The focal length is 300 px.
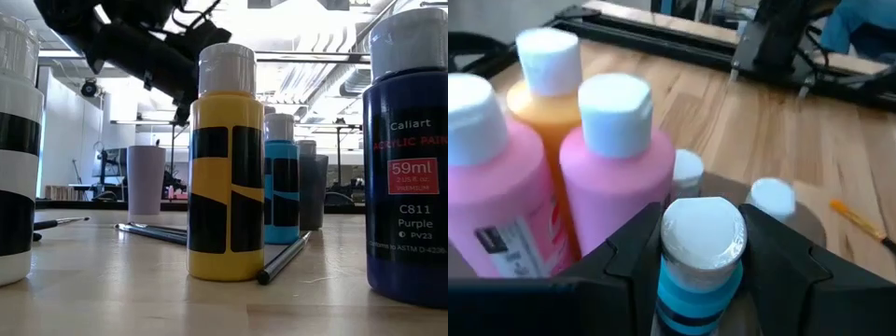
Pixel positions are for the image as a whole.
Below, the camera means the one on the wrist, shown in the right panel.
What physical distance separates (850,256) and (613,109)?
256 mm

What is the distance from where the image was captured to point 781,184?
173mm

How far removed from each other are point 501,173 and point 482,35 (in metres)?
0.385

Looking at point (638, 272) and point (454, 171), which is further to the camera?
point (454, 171)

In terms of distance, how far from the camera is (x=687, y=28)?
572mm

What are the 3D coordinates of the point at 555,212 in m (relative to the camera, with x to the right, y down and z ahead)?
(-0.055, 0.021, 0.142)

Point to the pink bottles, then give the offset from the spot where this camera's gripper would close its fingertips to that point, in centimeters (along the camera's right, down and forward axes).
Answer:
(609, 177), offset (-3.4, -1.6, 0.7)

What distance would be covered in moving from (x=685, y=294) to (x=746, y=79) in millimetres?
425

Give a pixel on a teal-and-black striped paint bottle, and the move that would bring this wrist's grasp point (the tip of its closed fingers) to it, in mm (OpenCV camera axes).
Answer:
(693,279), offset (-4, 13, -19)

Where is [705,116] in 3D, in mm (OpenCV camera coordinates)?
(44, -67, 392)

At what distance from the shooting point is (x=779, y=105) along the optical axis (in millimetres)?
425

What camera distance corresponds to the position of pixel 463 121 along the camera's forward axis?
9.7 centimetres

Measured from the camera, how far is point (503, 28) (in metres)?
2.473

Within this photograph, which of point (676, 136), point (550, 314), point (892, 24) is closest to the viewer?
point (550, 314)

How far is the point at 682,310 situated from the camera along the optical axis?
0.338ft

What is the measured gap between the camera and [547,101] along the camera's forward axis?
0.464ft

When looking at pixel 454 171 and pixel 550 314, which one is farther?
pixel 454 171

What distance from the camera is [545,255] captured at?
0.480ft

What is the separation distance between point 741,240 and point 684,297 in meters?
0.029
